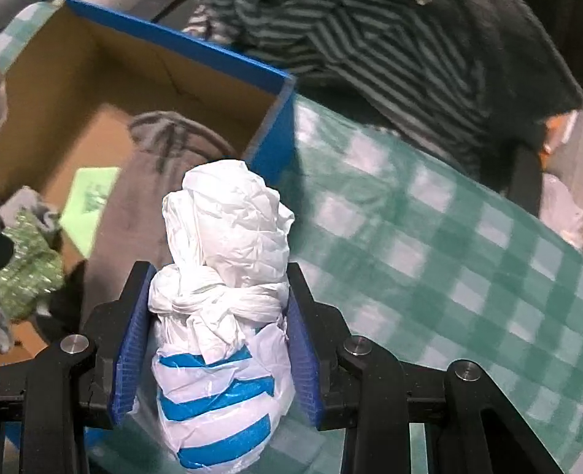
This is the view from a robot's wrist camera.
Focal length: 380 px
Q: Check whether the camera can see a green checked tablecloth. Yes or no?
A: Yes.
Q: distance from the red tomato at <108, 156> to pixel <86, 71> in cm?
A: There isn't a red tomato in this view.
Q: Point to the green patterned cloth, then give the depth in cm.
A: <29, 268>, 26.8 centimeters
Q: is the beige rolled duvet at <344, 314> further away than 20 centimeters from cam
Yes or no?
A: The camera can't see the beige rolled duvet from here.
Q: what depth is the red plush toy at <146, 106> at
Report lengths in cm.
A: No red plush toy in view, so I can't say.
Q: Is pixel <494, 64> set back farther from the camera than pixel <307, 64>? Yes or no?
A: No.
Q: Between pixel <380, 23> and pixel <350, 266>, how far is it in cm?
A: 31.7 centimeters.
